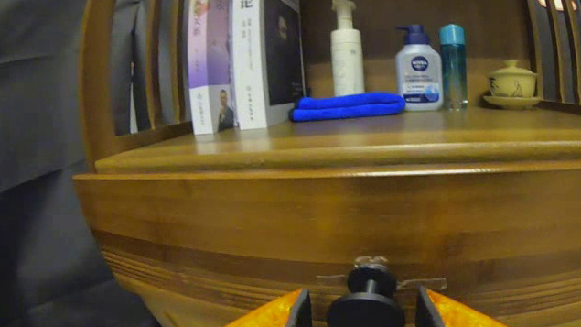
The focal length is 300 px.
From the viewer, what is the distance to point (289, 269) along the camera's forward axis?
0.161m

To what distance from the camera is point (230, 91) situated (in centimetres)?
37.1

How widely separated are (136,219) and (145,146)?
0.143 metres

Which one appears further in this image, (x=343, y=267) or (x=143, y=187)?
(x=143, y=187)

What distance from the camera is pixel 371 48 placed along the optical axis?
45.7cm

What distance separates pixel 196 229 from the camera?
17.9cm

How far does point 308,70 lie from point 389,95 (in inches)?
8.29

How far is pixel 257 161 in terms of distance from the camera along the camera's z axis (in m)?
0.182

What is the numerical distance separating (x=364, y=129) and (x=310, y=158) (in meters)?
0.082

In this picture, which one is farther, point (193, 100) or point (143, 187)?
point (193, 100)

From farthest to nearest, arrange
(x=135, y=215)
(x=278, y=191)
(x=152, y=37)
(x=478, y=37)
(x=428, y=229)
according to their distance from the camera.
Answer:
(x=478, y=37), (x=152, y=37), (x=135, y=215), (x=278, y=191), (x=428, y=229)

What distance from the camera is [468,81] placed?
0.414 meters

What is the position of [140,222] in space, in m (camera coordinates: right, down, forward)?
(-0.115, 0.047, 0.201)

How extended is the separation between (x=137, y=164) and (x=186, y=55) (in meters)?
0.229

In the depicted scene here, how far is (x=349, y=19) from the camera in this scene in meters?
0.376

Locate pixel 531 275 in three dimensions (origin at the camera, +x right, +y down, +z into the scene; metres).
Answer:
(0.127, 0.071, 0.113)

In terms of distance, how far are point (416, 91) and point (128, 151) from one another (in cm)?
35.0

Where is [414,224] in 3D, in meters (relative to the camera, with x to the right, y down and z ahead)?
(0.058, 0.034, 0.131)

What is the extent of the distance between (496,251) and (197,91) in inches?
13.45

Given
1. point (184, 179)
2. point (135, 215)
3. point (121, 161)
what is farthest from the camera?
point (121, 161)

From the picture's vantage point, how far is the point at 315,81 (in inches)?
19.47

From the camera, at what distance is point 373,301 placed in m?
0.099

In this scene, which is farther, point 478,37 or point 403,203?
point 478,37
